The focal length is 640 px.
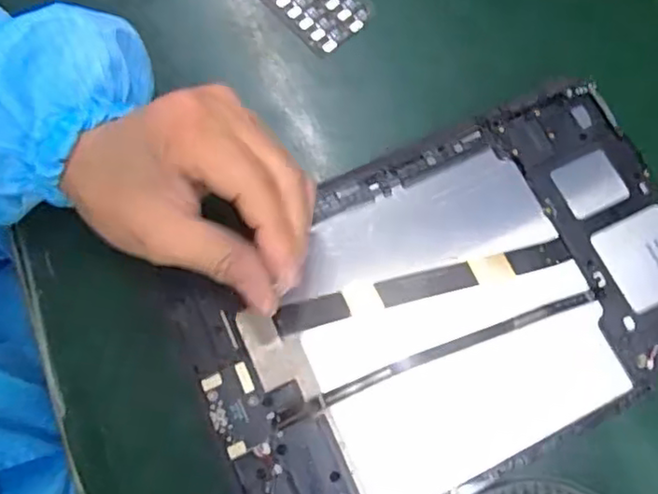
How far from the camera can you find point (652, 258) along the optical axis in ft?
0.98

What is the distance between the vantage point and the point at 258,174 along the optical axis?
24.3cm

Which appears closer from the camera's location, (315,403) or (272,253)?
(272,253)

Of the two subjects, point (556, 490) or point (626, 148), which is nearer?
point (556, 490)

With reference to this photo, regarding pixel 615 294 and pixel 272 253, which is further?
pixel 615 294

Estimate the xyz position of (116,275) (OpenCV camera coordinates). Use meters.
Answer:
(-0.103, 0.014, 0.323)

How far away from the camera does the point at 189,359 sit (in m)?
0.30

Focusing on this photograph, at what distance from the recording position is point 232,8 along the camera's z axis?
372mm

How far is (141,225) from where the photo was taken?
0.26 m

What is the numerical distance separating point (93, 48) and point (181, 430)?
6.96 inches

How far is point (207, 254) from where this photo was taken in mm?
260

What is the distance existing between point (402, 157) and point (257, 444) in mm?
152

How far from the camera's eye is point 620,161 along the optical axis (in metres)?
0.31

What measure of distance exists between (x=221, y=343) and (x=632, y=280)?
195mm

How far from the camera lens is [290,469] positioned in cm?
28.0

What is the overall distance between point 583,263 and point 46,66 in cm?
25.8

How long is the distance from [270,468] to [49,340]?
0.12m

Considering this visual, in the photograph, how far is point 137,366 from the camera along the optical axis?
30.8 centimetres

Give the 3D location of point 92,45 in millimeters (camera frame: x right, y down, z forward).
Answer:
(-104, -90, 293)

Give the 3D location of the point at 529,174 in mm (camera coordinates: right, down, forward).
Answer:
(102, -37, 315)

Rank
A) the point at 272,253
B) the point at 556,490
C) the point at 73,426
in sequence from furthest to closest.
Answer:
the point at 73,426, the point at 556,490, the point at 272,253

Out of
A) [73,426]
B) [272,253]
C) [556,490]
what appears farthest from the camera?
[73,426]
